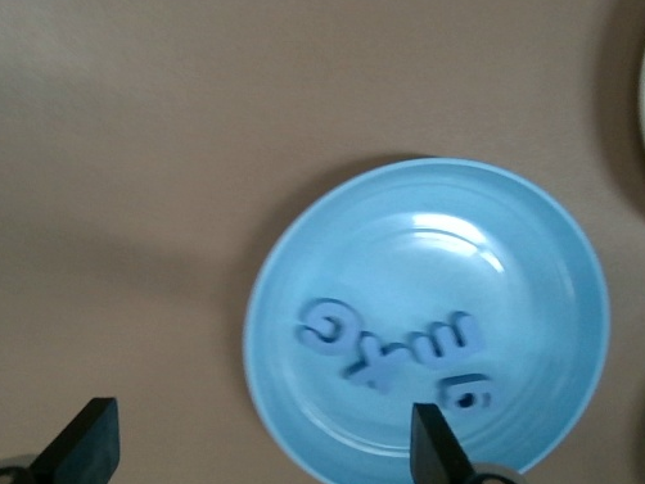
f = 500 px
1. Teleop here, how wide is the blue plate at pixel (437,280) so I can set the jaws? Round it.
It's about 0.20m across.
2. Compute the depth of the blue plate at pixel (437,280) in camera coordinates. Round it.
That's 0.28m.
